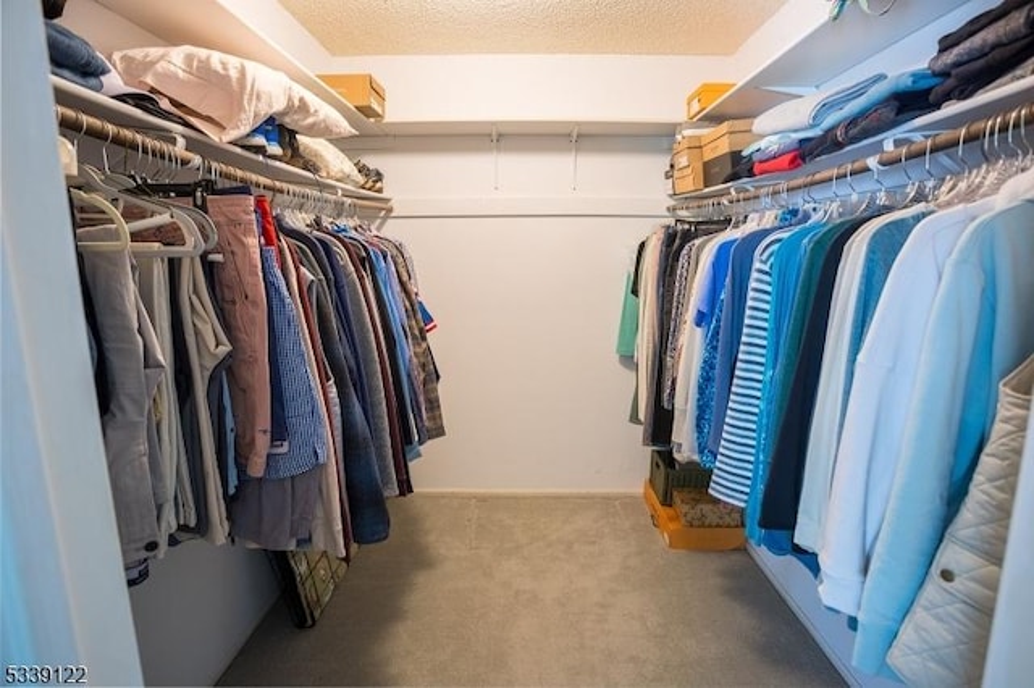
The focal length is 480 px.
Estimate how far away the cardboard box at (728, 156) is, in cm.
189.0
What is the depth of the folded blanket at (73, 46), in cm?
82.2
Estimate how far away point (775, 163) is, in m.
1.510
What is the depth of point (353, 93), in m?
2.068
